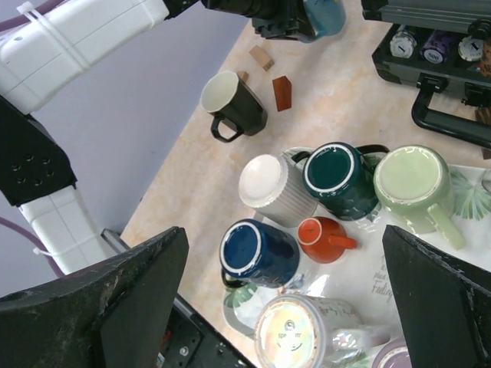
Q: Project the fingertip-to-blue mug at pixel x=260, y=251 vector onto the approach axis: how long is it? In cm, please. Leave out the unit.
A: 13.4
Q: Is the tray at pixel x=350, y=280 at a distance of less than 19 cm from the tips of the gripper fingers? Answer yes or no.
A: No.
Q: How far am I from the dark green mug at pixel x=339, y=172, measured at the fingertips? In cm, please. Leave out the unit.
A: 27.8
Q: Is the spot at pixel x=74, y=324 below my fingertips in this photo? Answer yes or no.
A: Yes.
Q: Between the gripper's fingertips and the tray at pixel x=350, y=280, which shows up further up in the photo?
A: The gripper's fingertips.
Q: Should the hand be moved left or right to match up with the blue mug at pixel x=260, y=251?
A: left
